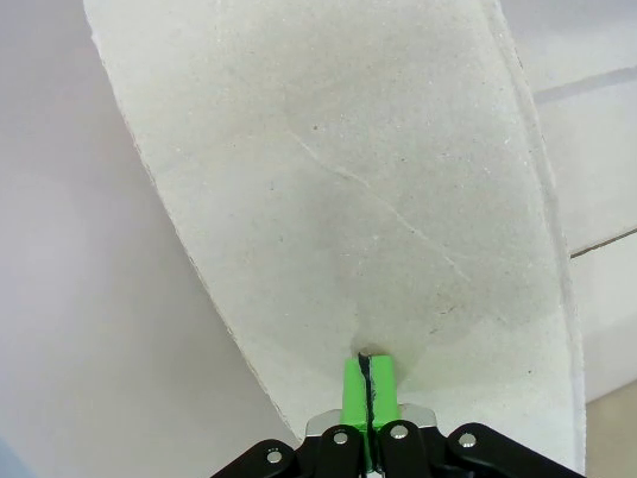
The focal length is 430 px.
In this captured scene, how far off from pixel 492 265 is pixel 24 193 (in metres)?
0.268

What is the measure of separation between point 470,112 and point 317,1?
5.0cm

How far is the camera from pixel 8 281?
25.5 cm

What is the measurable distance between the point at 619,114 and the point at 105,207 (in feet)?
0.975

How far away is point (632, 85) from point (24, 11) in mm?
356

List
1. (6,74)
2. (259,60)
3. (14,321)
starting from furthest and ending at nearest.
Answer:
(14,321)
(6,74)
(259,60)

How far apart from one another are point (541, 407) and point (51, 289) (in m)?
0.291

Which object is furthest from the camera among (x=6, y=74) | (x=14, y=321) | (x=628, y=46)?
(x=14, y=321)

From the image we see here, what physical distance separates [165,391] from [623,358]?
0.322 metres

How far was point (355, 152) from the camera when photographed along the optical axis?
11.5cm

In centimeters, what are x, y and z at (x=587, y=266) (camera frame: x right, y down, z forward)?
(15.8, 1.5, 21.9)

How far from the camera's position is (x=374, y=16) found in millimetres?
101

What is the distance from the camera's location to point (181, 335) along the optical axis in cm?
25.7

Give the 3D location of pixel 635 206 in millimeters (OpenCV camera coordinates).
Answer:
(186, -22, 206)

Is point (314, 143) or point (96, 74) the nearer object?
point (314, 143)

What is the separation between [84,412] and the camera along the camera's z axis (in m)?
0.291

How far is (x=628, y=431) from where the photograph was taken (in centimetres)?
21.4

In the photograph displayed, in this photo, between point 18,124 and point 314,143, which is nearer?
point 314,143

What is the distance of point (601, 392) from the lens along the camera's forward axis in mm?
248

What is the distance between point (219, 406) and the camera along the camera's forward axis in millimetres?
274

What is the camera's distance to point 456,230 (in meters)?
0.119

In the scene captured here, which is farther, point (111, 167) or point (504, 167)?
point (111, 167)

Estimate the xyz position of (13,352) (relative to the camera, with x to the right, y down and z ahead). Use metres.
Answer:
(-0.247, 0.087, 0.278)
